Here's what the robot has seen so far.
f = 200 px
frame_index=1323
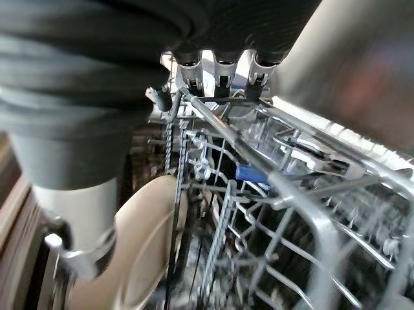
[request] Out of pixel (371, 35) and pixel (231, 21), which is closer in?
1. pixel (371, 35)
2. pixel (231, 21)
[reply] 2.
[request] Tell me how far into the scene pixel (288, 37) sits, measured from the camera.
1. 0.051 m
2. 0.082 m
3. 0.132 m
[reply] 2.
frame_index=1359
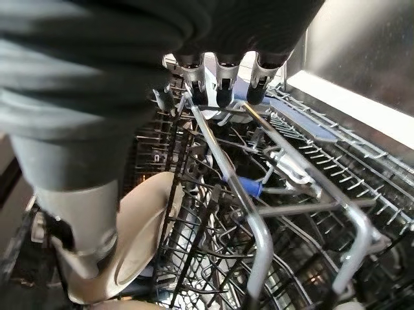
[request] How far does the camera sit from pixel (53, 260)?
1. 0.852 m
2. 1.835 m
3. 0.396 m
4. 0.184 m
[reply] 4.
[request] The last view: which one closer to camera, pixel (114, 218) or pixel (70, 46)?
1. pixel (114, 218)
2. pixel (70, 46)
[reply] 2.
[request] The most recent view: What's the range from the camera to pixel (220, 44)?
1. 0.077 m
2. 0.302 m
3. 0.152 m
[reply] 1.
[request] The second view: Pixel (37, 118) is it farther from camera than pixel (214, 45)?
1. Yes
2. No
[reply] 2.
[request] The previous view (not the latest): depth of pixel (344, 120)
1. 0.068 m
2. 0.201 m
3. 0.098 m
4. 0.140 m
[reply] 2.
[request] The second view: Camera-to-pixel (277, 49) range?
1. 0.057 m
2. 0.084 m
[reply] 2.
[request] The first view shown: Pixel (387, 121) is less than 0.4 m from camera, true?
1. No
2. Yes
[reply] 2.
